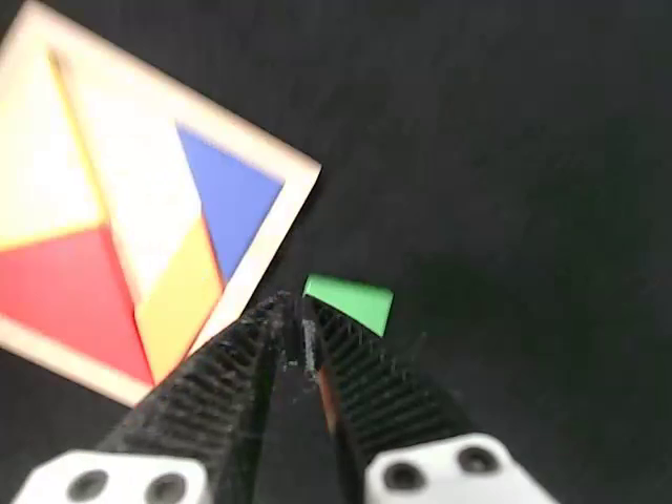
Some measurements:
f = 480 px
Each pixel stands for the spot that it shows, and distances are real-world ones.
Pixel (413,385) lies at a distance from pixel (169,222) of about 13.2 cm.
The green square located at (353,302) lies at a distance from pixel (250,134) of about 7.9 cm.
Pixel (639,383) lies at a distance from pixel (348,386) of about 20.0 cm.
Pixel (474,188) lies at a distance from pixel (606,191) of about 6.2 cm.
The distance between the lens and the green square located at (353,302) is 19.6 cm.
